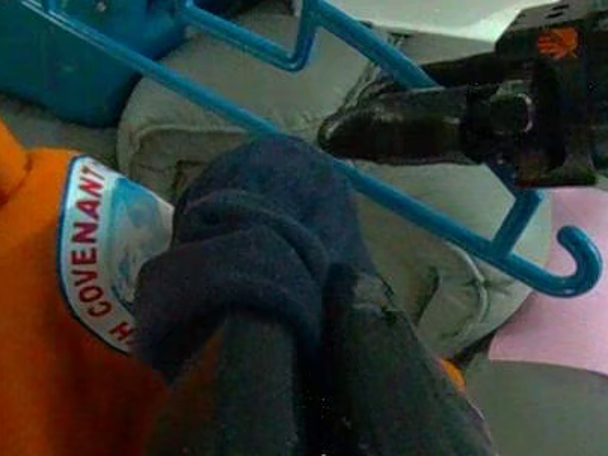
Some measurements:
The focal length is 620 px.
<question>Estimate the distance from the camera to the point at (593, 110).
(1) 0.21 metres (2) 0.45 metres (3) 0.94 metres</question>
<answer>1</answer>
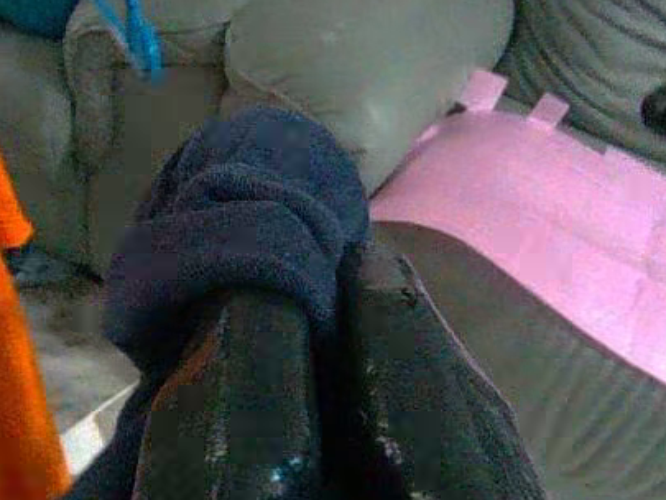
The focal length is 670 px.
<question>Estimate the distance from the camera to the point at (601, 365).
(1) 0.67 metres (2) 0.36 metres</question>
<answer>1</answer>
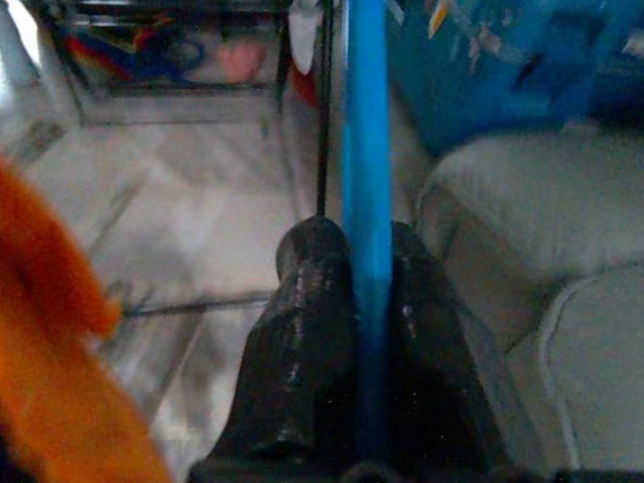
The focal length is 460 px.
<question>Estimate the distance from the camera to the point at (363, 124).
(1) 0.16 metres (2) 0.33 metres (3) 0.08 metres</question>
<answer>3</answer>
